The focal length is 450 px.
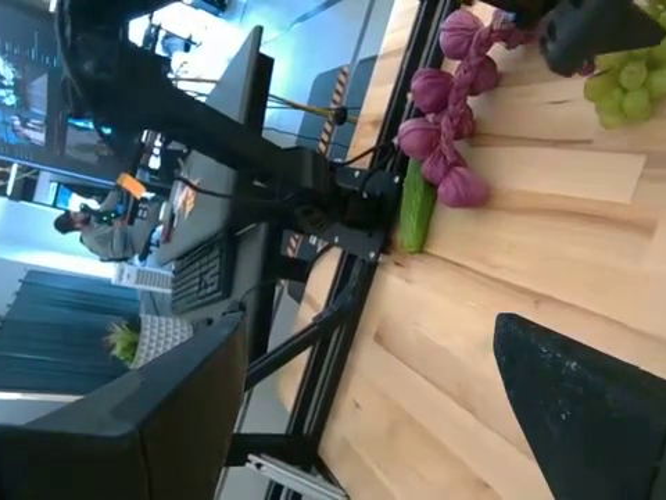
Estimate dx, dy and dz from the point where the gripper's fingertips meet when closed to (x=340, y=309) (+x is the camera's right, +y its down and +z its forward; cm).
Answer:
(0.0, 6.5, 53.3)

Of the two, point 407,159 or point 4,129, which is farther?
point 4,129

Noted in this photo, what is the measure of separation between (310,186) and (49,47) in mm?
679

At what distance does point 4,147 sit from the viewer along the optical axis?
1032 millimetres

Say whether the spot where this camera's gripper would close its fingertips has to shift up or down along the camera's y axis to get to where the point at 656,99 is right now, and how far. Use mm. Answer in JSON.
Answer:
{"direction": "up", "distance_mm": 143}

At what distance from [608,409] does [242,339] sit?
0.229 feet

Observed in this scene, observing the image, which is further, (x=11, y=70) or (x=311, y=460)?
(x=11, y=70)

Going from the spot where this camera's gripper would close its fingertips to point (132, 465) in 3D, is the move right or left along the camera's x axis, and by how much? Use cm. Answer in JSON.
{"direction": "left", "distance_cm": 3.6}

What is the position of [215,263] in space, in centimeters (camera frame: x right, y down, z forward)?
(-26.2, 3.0, 100.7)

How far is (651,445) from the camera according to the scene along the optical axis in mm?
61

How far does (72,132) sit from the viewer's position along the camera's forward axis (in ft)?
3.30

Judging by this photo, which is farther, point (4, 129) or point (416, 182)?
point (4, 129)

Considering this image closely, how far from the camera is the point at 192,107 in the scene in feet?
1.49

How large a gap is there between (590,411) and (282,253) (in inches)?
33.38

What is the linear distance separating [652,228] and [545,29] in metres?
0.18

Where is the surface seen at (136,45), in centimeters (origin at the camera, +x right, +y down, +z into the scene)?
(-18.1, -18.9, 41.4)

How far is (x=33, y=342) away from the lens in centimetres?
424.9

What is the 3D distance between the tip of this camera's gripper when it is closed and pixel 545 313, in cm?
35.2

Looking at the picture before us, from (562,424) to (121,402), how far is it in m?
0.07

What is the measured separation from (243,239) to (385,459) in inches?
22.33

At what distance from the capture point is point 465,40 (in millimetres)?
486

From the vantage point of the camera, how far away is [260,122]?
100.1cm

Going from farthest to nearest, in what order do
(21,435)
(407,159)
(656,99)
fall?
(407,159) → (656,99) → (21,435)

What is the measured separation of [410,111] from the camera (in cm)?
63.7

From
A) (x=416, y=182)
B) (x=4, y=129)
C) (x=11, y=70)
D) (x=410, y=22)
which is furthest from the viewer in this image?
(x=4, y=129)

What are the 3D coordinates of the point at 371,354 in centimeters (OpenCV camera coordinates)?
(5.2, 14.2, 61.0)

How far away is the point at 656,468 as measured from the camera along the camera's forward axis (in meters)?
0.06
